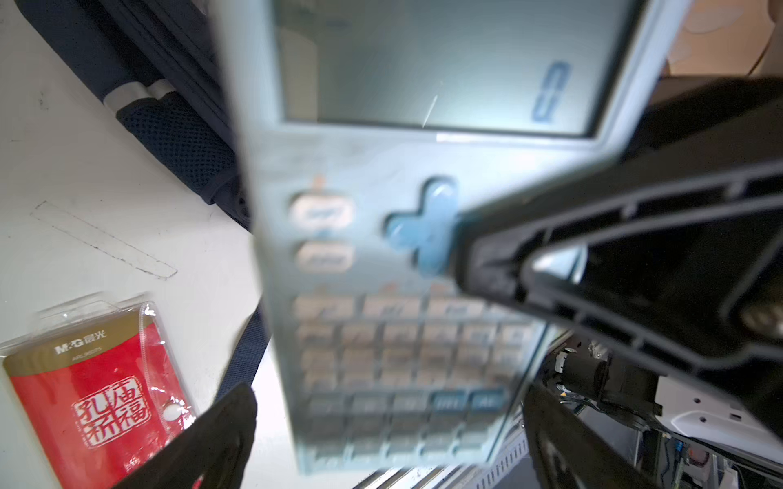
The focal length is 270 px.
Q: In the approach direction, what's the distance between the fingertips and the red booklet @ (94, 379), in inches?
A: 2.8
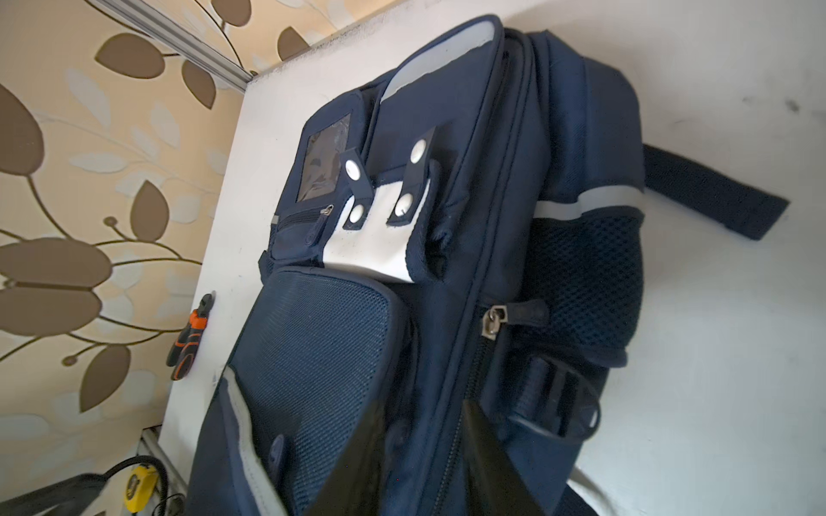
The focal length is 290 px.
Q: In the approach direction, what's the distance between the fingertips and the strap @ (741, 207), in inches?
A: 4.1
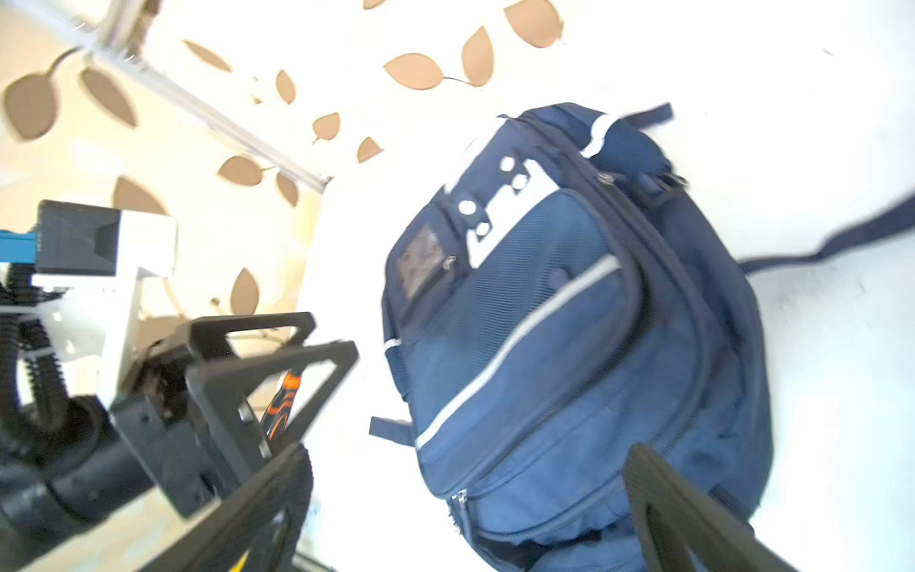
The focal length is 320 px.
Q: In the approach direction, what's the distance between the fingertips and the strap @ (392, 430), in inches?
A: 9.9
